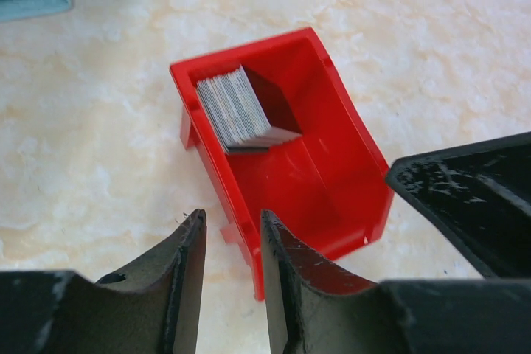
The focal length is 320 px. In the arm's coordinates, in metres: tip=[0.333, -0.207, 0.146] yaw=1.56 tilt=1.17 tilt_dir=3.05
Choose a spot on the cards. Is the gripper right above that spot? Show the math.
Cards: at (240, 107)
Where the gripper would land: (203, 243)
Error right in the image ≈ 0.017 m
Error up in the image ≈ 0.092 m
Image right, in the arm's axes = (cos(yaw), sin(yaw)) = (cos(1.56), sin(1.56)) = (0.011, 1.000)
Image up, in the arm's axes = (-sin(yaw), cos(yaw)) = (-1.000, 0.011)
Move = error right · image right + error up · image up = 0.017 · (0.011, 1.000) + 0.092 · (-1.000, 0.011) = (-0.092, 0.018) m
Target = tip + move = (0.333, -0.207) + (-0.092, 0.018) = (0.241, -0.189) m
Distance to move = √((-0.092)² + 0.018²) = 0.094 m
Lined up (within 0.02 m)? 0.094 ≥ 0.02, so no
